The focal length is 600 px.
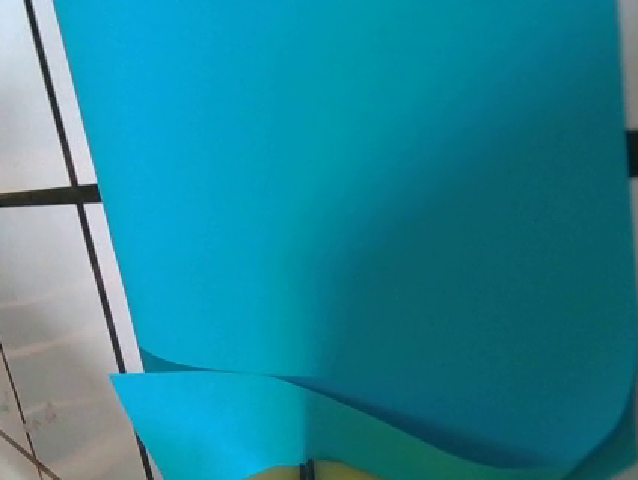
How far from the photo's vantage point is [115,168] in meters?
0.112

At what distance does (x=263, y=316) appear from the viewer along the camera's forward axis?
0.301ft

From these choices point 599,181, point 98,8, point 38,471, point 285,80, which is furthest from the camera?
point 38,471

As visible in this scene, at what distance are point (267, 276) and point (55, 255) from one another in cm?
8.4

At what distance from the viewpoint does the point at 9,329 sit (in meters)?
0.194

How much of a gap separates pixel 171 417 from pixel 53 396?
0.270 feet

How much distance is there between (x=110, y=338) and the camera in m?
0.136

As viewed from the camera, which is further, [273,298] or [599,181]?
[273,298]

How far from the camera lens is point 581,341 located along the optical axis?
58 mm

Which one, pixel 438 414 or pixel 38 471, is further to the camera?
pixel 38 471

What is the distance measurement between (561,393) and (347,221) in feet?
0.103

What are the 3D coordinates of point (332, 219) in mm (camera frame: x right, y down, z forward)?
(2, -3, 77)

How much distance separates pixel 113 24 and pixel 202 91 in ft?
0.082

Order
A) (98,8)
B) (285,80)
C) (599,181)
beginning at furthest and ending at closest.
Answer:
(98,8) > (285,80) > (599,181)

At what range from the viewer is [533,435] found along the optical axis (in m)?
0.064

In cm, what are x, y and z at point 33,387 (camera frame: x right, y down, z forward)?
(-9.5, 4.9, 19.2)

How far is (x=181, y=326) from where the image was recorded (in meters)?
0.109

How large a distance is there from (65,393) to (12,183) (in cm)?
6.3

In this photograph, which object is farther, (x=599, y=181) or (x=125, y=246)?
(x=125, y=246)

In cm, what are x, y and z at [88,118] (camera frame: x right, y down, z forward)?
(-4.5, -2.3, 11.5)

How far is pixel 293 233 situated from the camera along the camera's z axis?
0.271 feet

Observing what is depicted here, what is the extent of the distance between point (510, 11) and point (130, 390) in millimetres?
108

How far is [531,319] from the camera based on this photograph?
61 millimetres
